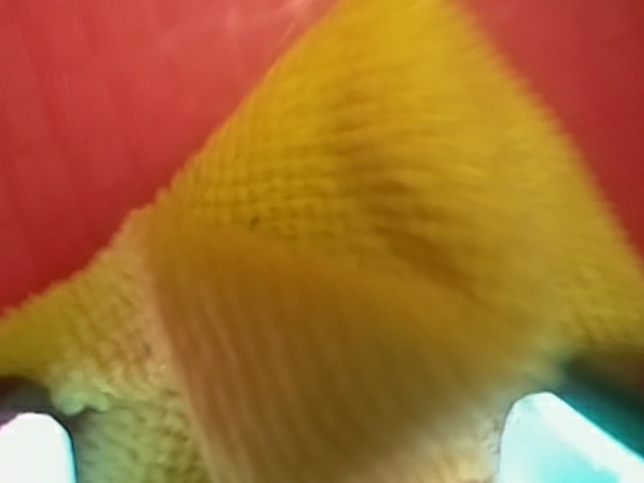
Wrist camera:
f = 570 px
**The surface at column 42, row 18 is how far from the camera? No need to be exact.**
0.07 m, roughly.

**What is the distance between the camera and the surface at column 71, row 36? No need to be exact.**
Looks like 0.07 m.

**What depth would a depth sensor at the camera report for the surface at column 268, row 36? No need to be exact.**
Roughly 0.08 m.

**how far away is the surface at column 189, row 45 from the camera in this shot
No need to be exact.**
Somewhere near 0.08 m.

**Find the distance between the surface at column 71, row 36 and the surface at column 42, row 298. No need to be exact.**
Best guess: 0.04 m.

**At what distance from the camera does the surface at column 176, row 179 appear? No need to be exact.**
0.08 m from the camera.

